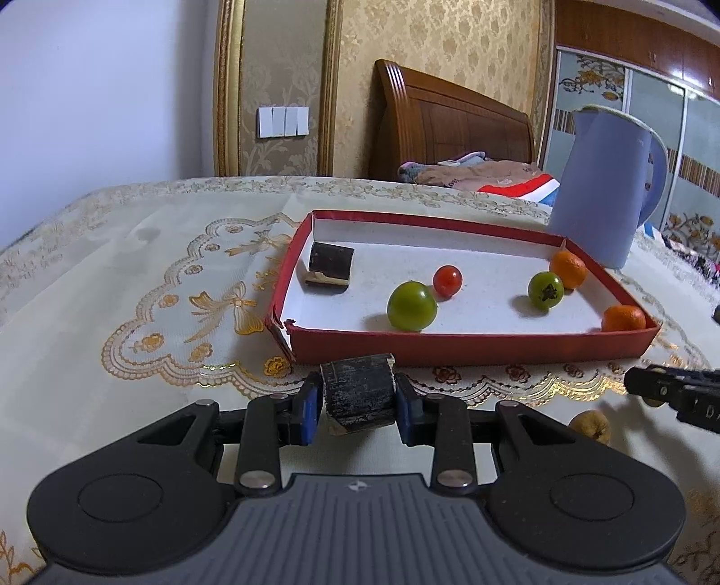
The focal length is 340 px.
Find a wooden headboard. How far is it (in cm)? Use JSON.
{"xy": [433, 120], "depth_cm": 128.0}
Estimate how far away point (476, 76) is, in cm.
154.9
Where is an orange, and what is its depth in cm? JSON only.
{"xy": [566, 265], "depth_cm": 30.4}
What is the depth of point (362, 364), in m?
0.14
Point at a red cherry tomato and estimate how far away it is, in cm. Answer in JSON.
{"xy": [448, 279], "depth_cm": 27.5}
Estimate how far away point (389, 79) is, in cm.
104.9
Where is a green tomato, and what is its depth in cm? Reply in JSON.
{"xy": [411, 305], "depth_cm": 22.6}
